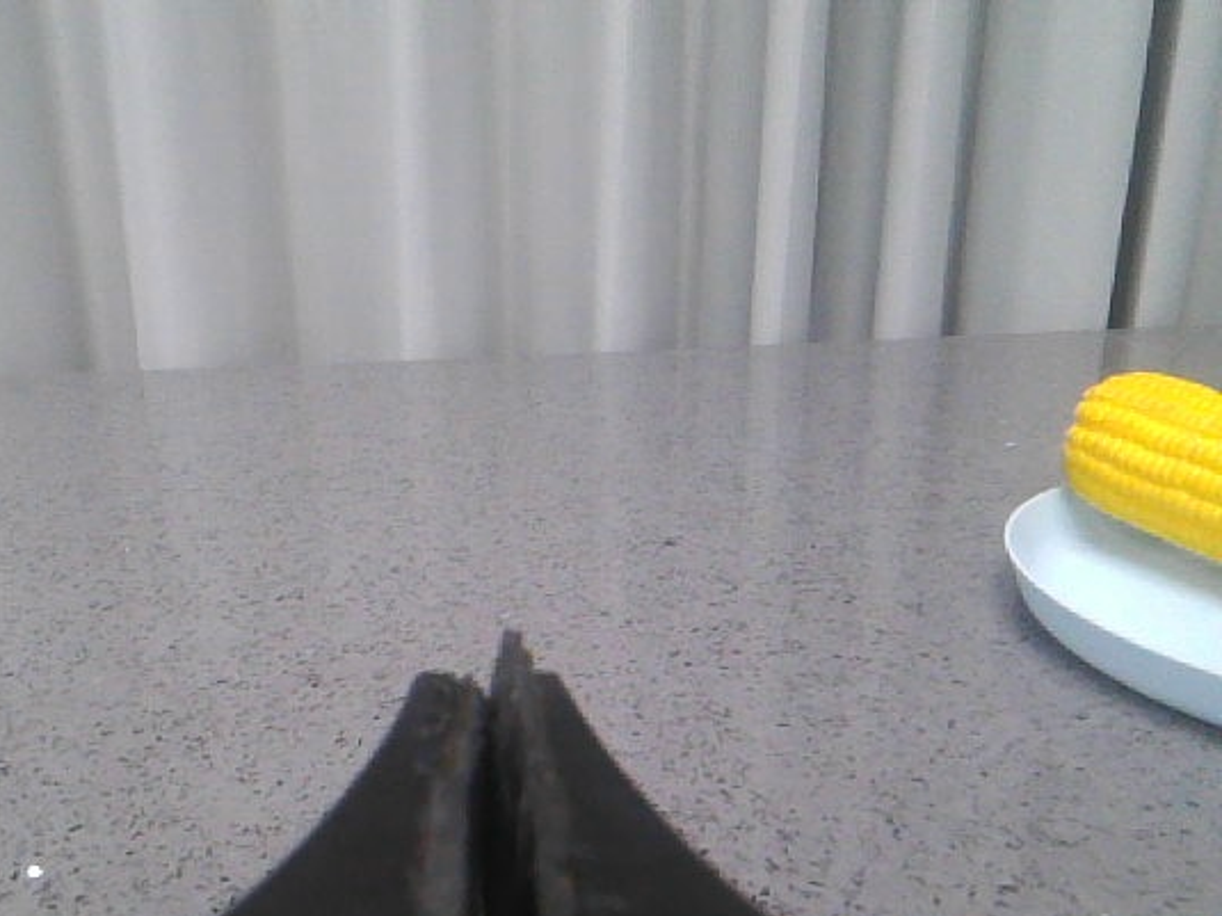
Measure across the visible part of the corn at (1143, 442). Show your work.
Actual size ≈ 5.5 cm
Endpoints: (1143, 373), (1143, 528)
Apparent size = 528 - 373 = 155 px
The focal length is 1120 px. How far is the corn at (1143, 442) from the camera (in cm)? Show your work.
Distance = focal length * actual size / apparent size = 1120 * 5.5 / 155 = 39.7 cm
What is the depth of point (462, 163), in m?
0.71
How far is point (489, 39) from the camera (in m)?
0.70
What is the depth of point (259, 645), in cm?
36.1
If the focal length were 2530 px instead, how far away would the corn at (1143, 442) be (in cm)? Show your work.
Distance = focal length * actual size / apparent size = 2530 * 5.5 / 155 = 89.8 cm
